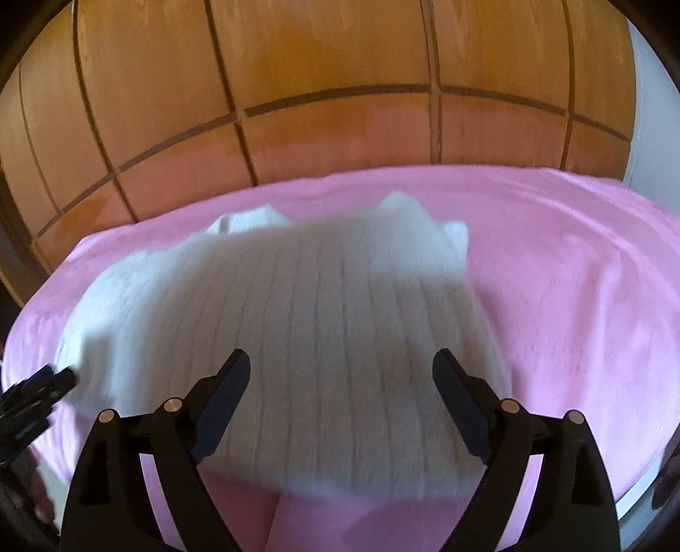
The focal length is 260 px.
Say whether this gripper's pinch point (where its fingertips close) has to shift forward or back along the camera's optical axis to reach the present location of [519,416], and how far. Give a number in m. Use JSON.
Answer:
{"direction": "back", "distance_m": 0.069}

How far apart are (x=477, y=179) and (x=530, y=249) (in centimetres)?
21.8

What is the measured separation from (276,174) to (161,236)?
0.858ft

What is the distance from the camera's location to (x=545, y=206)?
12.10 inches

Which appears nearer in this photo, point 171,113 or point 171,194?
point 171,113

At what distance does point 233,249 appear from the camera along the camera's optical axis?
25.1 centimetres

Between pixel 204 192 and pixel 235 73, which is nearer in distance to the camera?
pixel 235 73

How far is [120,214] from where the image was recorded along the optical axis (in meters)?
0.52

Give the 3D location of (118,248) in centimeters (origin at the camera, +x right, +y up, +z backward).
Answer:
(-48.5, 7.9, -42.2)

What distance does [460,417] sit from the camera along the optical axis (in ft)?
0.26

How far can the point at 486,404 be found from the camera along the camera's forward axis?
0.07 m

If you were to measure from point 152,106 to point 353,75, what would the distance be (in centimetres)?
41.0

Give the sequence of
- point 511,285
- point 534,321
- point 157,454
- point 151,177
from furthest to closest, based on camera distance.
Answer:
point 151,177 > point 511,285 > point 534,321 > point 157,454

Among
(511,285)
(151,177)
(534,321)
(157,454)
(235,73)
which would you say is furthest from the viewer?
(151,177)

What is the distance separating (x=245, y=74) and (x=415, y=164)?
0.38 m

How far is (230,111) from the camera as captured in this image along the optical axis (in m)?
0.39

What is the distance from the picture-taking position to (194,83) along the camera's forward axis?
329 mm

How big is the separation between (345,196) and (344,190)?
0.02 meters

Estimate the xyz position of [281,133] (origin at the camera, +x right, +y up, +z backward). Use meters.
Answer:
(-0.107, 0.286, -0.431)

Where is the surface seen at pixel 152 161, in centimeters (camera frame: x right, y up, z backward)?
(-41.8, 27.8, -43.2)

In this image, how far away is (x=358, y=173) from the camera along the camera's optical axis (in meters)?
0.45

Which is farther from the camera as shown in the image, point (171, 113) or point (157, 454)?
point (171, 113)

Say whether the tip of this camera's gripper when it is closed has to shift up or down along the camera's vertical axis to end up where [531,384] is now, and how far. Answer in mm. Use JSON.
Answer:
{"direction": "down", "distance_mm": 34}

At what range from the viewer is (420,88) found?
36.0 cm

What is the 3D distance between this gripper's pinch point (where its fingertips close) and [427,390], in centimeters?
5.9

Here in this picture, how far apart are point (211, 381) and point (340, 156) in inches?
19.01

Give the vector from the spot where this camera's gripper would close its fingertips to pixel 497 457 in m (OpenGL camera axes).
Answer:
(0.040, -0.009, 0.082)
